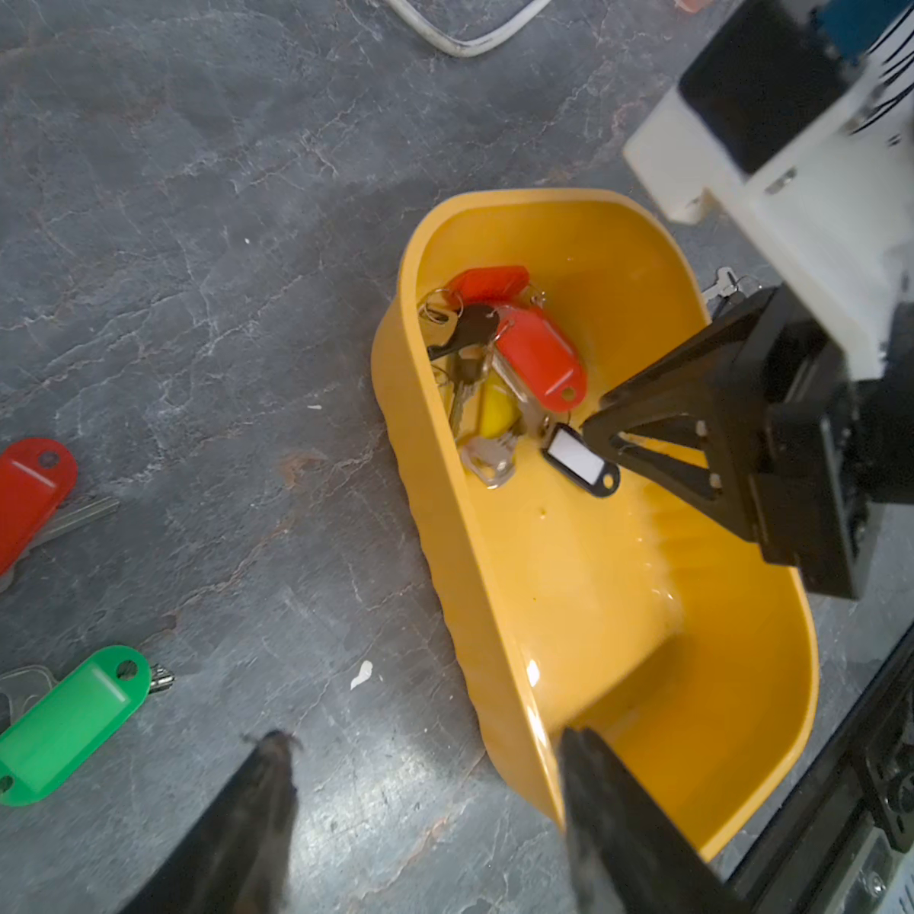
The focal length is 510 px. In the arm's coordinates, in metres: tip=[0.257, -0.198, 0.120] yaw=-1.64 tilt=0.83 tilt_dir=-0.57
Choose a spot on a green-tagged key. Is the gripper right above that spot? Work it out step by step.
Green-tagged key: pixel (94, 699)
Spot straight below the gripper: (288, 671)
Error right in the image ≈ -0.062 m
Error up in the image ≈ -0.003 m
Image right, in the arm's axes = (cos(yaw), sin(yaw)) = (cos(-1.64), sin(-1.64)) = (-0.069, -0.998)
Image up, in the arm's axes = (-sin(yaw), cos(yaw)) = (0.998, -0.069)
Move = error right × image right + error up × image up = -0.062 × (-0.069, -0.998) + (-0.003) × (0.998, -0.069) = (0.001, 0.062) m
Goal = tip + move = (0.257, -0.198) + (0.001, 0.062) = (0.258, -0.136) m
Length of the move = √(0.001² + 0.062²) = 0.062 m
Lined up (within 0.02 m)? 0.062 ≥ 0.02, so no
